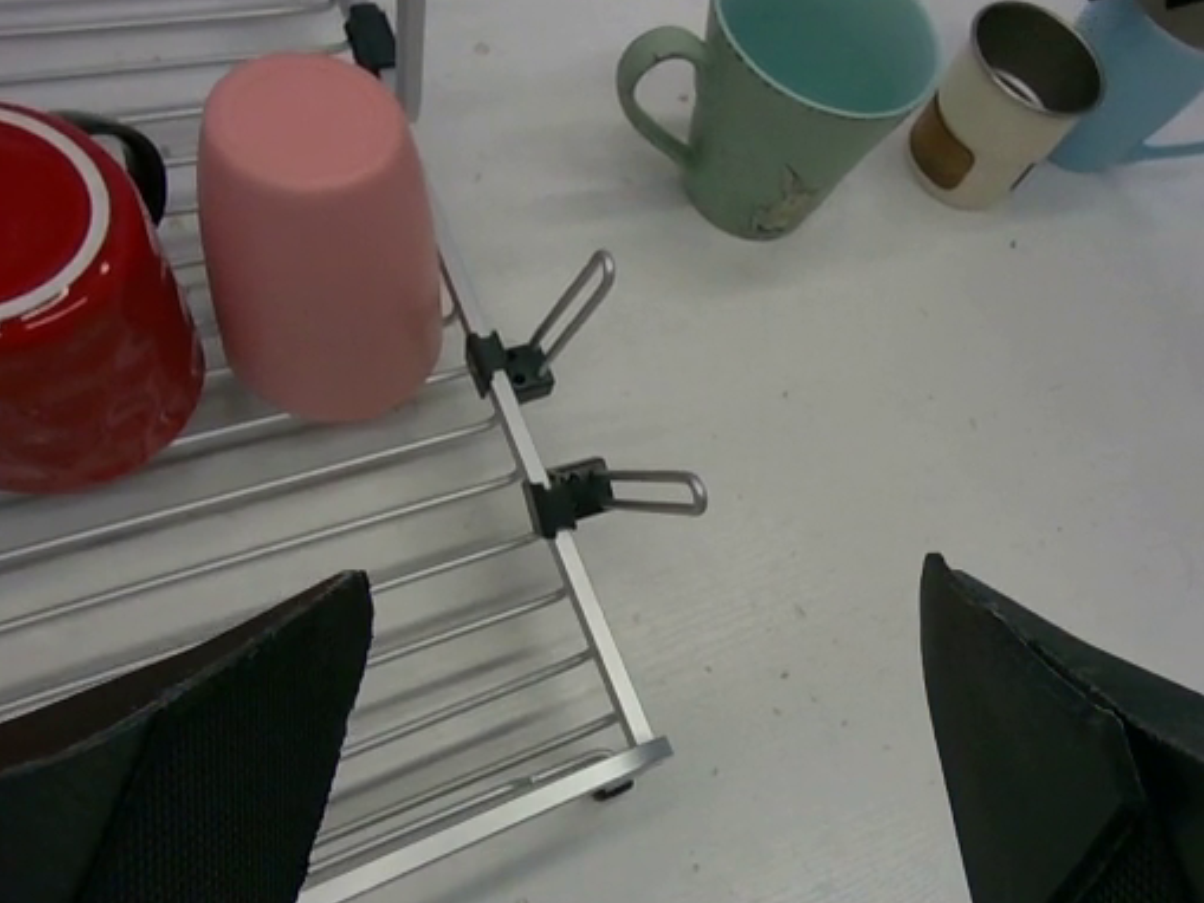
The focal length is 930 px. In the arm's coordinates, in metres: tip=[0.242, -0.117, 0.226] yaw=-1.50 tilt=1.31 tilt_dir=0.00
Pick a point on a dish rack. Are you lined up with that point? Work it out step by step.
Dish rack: at (497, 712)
Going straight down, the gripper lands at: (540, 764)
Gap right in the picture ≈ -0.007 m
Gap up in the picture ≈ 0.034 m
Picture right, in the arm's axes = (cos(yaw), sin(yaw)) = (cos(-1.50), sin(-1.50)) = (0.071, -0.997)
Picture up, in the arm's axes = (-sin(yaw), cos(yaw)) = (0.997, 0.071)
Move = gap right · picture right + gap up · picture up = -0.007 · (0.071, -0.997) + 0.034 · (0.997, 0.071) = (0.033, 0.009) m
Goal = tip + move = (0.242, -0.117) + (0.033, 0.009) = (0.275, -0.108) m
Length of the move = √(0.033² + 0.009²) = 0.034 m
Lined up (within 0.02 m)? 0.034 ≥ 0.02, so no
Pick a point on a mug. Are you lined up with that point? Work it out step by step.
Mug: at (812, 60)
Going straight down, the gripper lands at: (540, 764)
Gap right in the picture ≈ 0.109 m
Gap up in the picture ≈ 0.341 m
Picture right, in the arm's axes = (cos(yaw), sin(yaw)) = (cos(-1.50), sin(-1.50)) = (0.071, -0.997)
Picture up, in the arm's axes = (-sin(yaw), cos(yaw)) = (0.997, 0.071)
Move = gap right · picture right + gap up · picture up = 0.109 · (0.071, -0.997) + 0.341 · (0.997, 0.071) = (0.348, -0.084) m
Goal = tip + move = (0.242, -0.117) + (0.348, -0.084) = (0.590, -0.201) m
Length of the move = √(0.348² + (-0.084)²) = 0.358 m
Lined up (within 0.02 m)? 0.358 ≥ 0.02, so no
